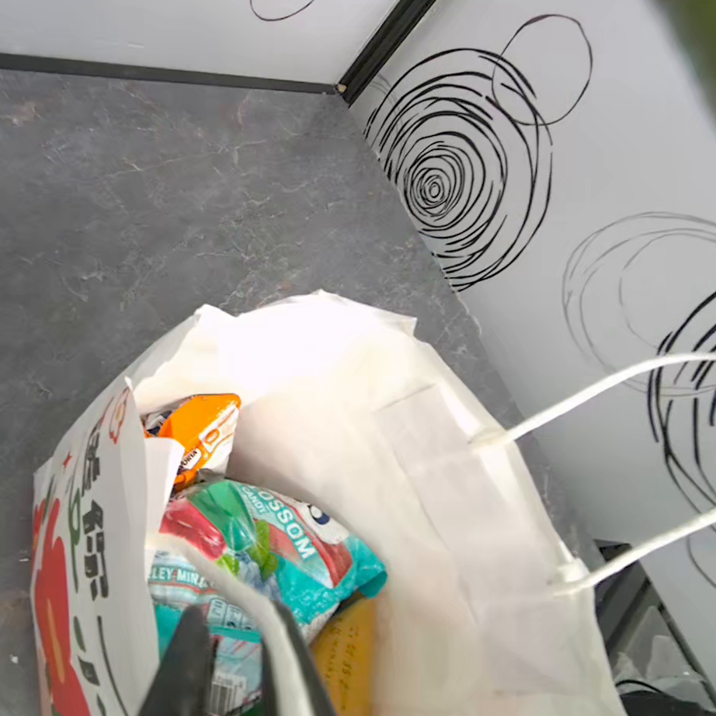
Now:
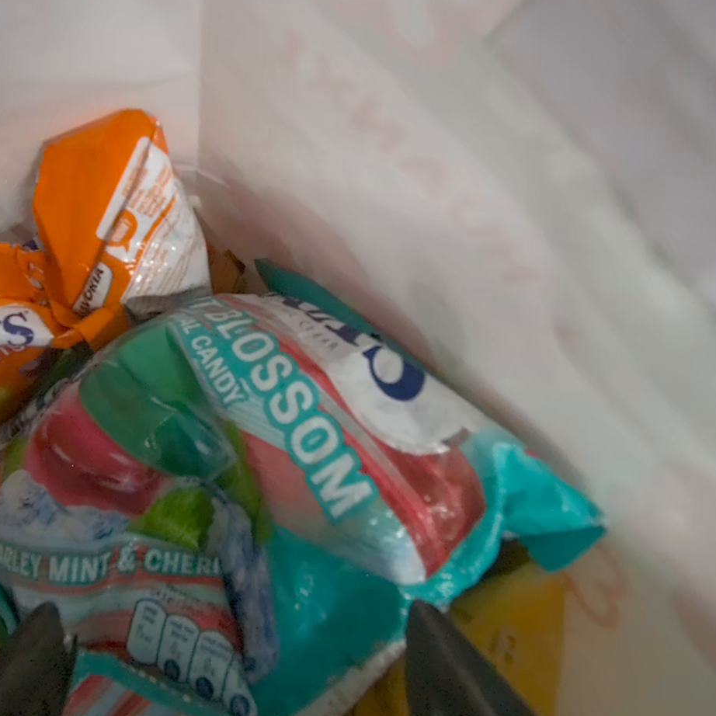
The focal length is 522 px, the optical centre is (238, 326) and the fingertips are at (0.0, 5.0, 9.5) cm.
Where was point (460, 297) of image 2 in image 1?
[345, 488]
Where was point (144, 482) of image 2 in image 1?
[221, 542]
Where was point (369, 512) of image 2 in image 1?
[314, 558]
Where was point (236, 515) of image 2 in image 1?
[259, 563]
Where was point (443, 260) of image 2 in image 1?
[345, 464]
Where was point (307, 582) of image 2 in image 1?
[294, 580]
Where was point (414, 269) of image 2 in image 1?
[329, 476]
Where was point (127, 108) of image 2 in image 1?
[233, 392]
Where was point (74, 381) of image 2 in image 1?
[182, 497]
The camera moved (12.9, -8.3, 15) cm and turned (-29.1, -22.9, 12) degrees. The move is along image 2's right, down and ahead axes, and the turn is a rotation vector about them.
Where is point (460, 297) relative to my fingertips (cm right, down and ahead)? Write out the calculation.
Same point in image 1: (345, 488)
Lens distortion: small, but non-square pixels can throw off triangulation
Depth ≈ 9.3 cm
Right of the camera = (x - centre x) × depth / focal length = (460 - 238) × 9.3 / 522 = 4.0 cm
Down from the camera = (y - centre y) × depth / focal length = (297 - 326) × 9.3 / 522 = -0.5 cm
From the fingertips = (right, down, depth) - fingertips = (4.0, -0.5, 9.3) - (0.0, 5.0, 9.5) = (4.0, -5.5, -0.2) cm
If I closed now, would that point be between the fingertips? no
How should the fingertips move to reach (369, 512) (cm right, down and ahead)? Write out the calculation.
Same point in image 1: (314, 558)
Lens distortion: small, but non-square pixels can throw off triangulation
Depth ≈ 10.4 cm
Right of the camera ≈ 2.6 cm
Down from the camera ≈ 3.5 cm
From the fingertips = (right, down, depth) - fingertips = (2.6, 3.5, 10.4) - (0.0, 5.0, 9.5) = (2.6, -1.5, 0.9) cm
If I closed now, would that point be between the fingertips? maybe
